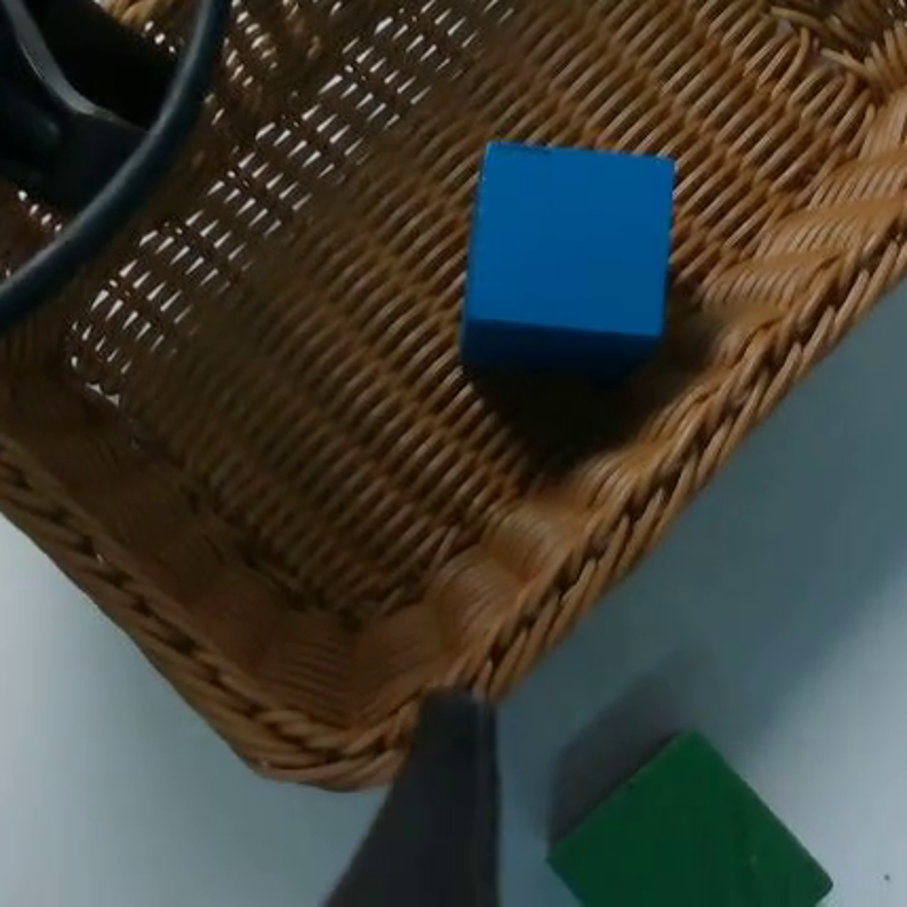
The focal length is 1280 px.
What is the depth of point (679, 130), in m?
0.40
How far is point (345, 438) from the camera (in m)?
0.38
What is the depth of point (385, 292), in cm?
39.4
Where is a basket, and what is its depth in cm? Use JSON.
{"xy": [379, 633], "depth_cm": 35.7}
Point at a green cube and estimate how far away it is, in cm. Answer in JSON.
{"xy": [688, 836], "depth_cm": 30.9}
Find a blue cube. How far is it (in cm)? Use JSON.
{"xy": [567, 258], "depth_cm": 33.2}
